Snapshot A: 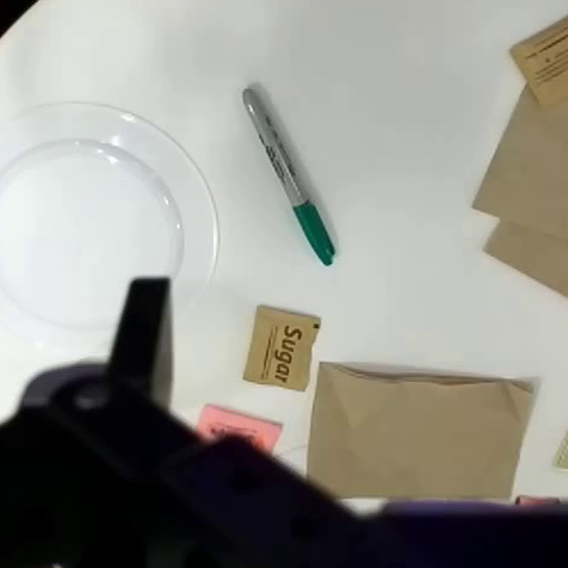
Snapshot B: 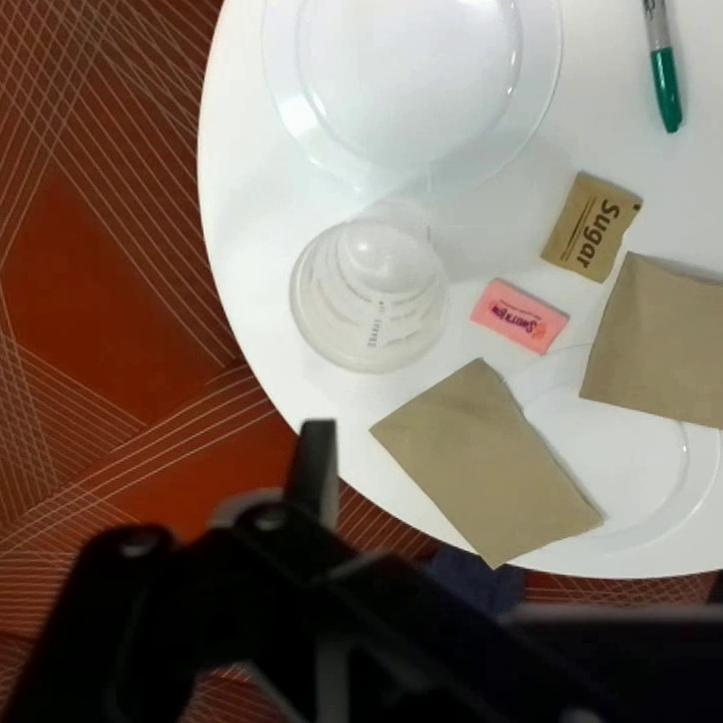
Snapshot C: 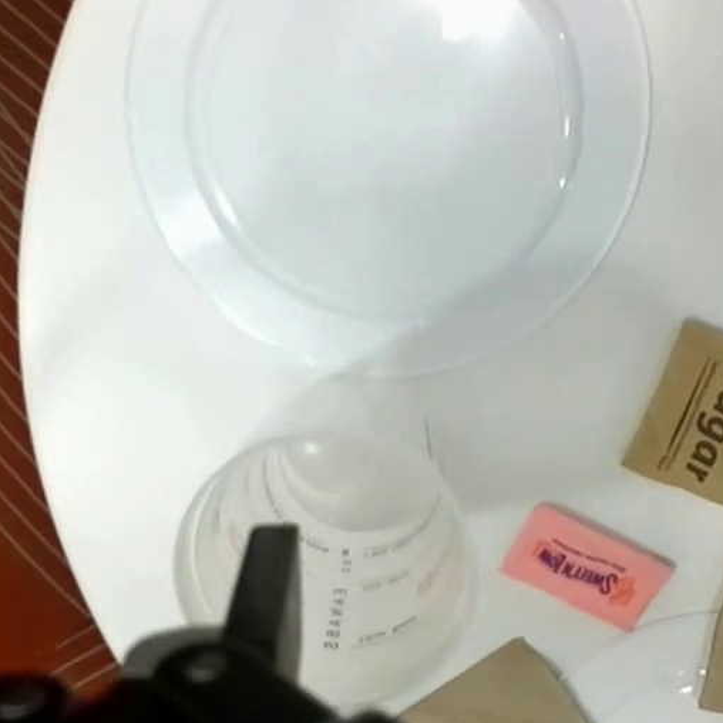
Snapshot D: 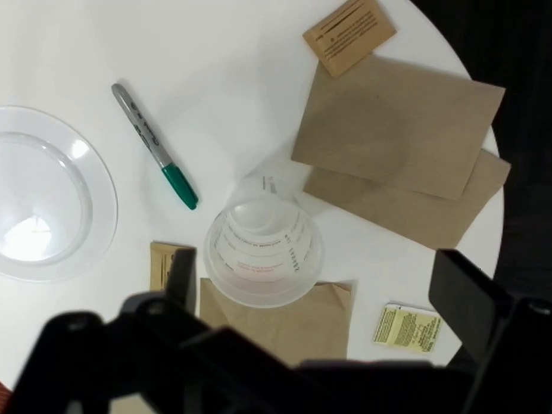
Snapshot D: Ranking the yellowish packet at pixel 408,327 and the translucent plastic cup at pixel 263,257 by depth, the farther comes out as the yellowish packet.
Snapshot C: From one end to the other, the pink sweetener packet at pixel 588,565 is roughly 62 mm.
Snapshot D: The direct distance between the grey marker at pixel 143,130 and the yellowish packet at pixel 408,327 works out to 343 mm.
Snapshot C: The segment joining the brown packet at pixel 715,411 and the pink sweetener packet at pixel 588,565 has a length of 80 mm.
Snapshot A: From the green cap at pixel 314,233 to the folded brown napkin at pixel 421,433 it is 188 mm.
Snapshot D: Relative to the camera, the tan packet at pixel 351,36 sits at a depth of 368 mm.
